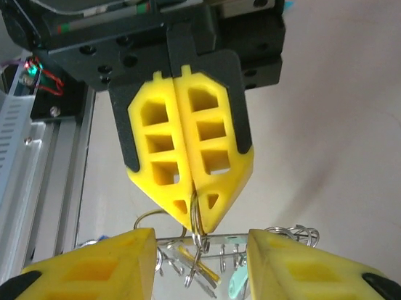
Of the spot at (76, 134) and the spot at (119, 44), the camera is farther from the spot at (76, 134).
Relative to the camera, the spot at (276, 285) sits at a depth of 2.5in.
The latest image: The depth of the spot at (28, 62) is 15.6in.
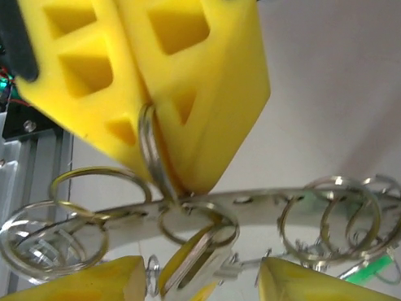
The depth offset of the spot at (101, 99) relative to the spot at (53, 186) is -10.0in.
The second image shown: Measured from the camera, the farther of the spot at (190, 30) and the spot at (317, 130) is the spot at (317, 130).
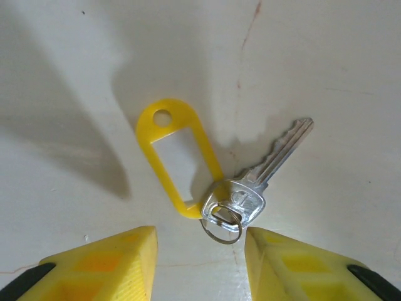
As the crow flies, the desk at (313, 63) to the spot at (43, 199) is 4.3in.
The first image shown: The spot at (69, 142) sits 14.5in from the camera.
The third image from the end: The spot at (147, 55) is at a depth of 4.6in.
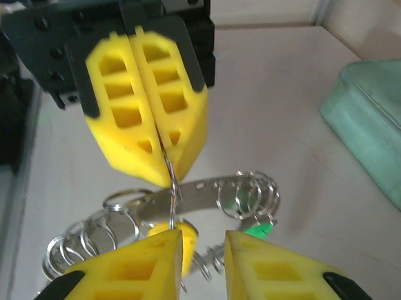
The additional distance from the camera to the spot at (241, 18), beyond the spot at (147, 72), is 24.3in.
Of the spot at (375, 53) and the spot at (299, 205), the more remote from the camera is the spot at (375, 53).
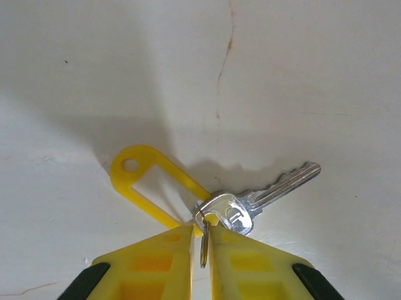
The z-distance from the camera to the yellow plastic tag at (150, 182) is 3.7in.
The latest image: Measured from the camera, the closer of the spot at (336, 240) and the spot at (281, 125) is the spot at (281, 125).
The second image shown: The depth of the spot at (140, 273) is 3.4in.
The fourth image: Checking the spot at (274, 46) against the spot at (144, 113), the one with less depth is the spot at (144, 113).
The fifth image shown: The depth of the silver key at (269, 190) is 3.9in.
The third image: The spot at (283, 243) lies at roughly 3.0in from the camera.
